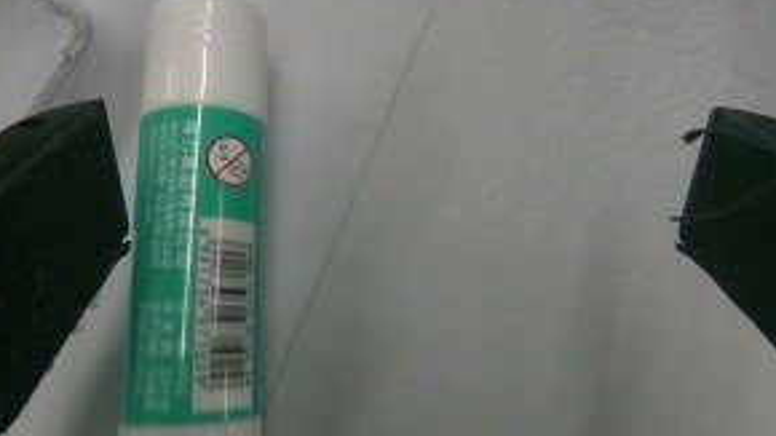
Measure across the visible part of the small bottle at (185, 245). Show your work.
Real size ≈ 2.3 cm
Opposite edges: (135, 245), (261, 247)
Size in the image = √((261 - 135)² + (247 - 245)²) = 126 px
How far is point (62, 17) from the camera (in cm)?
13.7
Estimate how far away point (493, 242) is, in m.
0.141
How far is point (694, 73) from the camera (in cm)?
17.0
